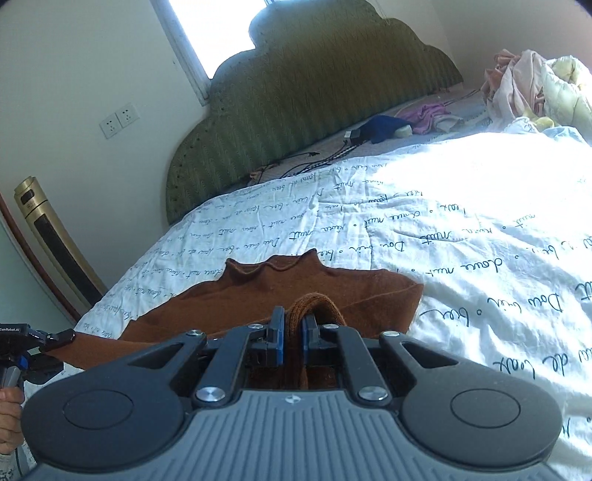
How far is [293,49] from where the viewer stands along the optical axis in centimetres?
106.8

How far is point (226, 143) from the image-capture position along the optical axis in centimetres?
111.9

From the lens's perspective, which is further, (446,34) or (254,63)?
(446,34)

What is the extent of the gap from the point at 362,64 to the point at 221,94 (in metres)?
0.767

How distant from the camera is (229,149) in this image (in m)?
1.133

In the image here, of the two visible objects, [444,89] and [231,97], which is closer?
[231,97]

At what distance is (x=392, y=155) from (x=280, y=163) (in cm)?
70.2

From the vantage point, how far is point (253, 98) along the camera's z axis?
1.093 m

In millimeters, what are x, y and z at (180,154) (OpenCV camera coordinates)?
(-476, -402, 1070)

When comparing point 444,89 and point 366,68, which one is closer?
point 366,68

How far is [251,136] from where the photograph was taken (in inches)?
45.18

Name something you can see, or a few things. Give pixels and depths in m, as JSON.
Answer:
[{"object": "white bed cover", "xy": [463, 222], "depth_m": 0.318}, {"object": "brown knit garment", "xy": [333, 285], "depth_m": 0.336}, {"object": "gold tower fan", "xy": [56, 241], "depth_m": 0.785}, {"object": "green padded headboard", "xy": [315, 93], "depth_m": 1.178}]

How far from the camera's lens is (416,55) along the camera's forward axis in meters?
1.305

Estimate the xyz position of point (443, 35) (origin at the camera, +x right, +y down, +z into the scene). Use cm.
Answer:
(113.0, -159.5, 137.1)

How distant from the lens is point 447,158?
0.450m

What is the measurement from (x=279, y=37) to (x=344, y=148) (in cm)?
66.1

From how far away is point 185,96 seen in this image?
1.030 metres

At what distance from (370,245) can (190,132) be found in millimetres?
1035
